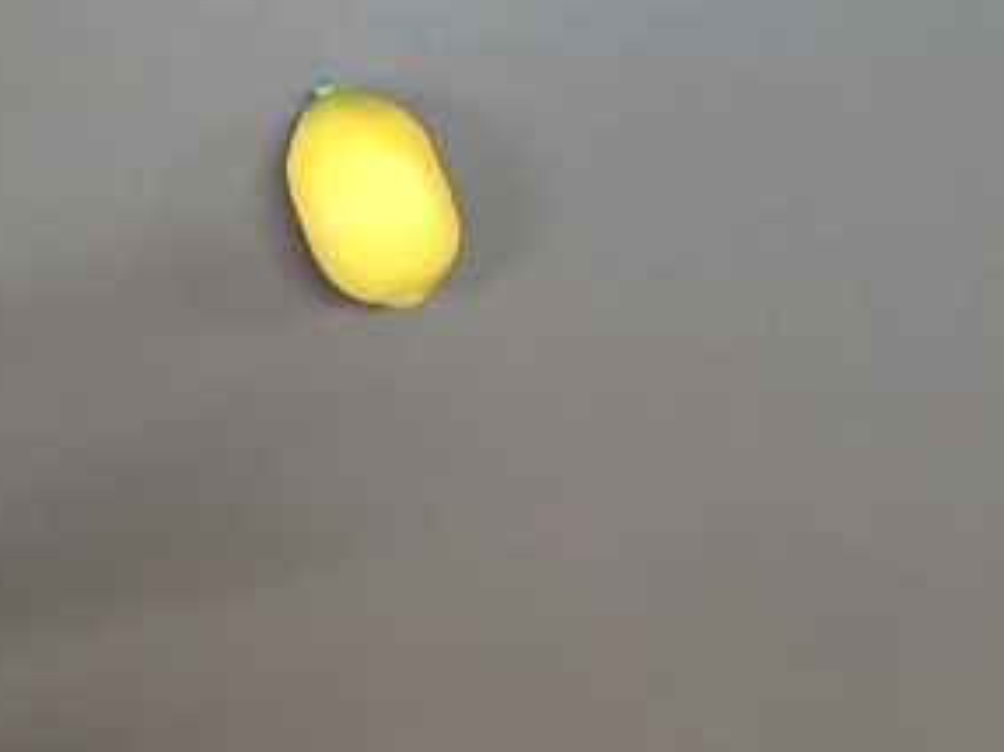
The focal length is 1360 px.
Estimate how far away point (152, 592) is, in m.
0.619
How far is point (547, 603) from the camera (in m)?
0.617
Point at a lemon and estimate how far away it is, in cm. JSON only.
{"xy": [369, 187], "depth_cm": 52.0}
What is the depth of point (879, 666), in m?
0.623
